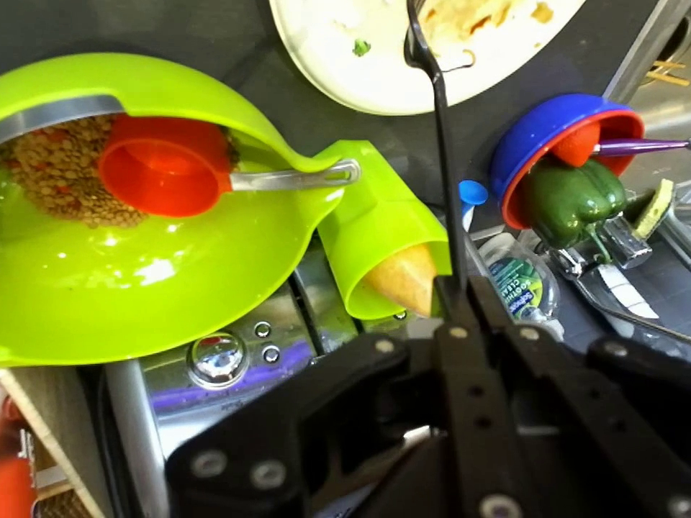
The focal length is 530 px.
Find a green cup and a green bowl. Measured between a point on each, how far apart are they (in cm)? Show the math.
Green cup: pixel (381, 221), depth: about 33.1 cm
Green bowl: pixel (64, 293), depth: about 30.9 cm
Offset in the image plane: about 19.1 cm
Depth offset = 33.1 - 30.9 = 2.2 cm
Distance = sqrt(offset in the image plane^2 + depth offset^2) = sqrt(19.1^2 + 2.2^2) = 19.2 cm
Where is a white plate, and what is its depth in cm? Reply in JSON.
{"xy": [371, 81], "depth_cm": 33.2}
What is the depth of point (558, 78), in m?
0.432
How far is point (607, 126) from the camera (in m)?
0.444
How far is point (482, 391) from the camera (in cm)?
9.8
